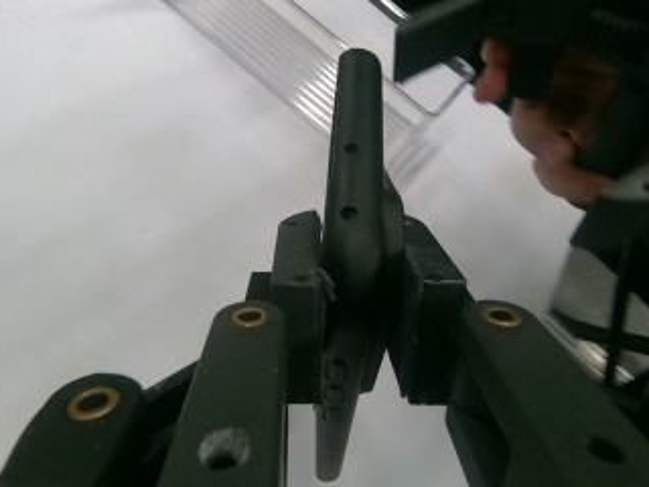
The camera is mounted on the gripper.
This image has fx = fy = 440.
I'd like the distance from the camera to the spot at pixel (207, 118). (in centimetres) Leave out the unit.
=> 31.6
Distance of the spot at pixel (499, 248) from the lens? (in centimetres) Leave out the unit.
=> 38.1
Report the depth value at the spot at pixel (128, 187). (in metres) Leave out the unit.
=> 0.262
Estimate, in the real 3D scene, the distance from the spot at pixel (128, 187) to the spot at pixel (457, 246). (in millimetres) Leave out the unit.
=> 249
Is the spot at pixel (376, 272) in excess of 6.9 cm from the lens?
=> Yes
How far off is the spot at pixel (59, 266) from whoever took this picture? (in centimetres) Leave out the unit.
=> 22.3
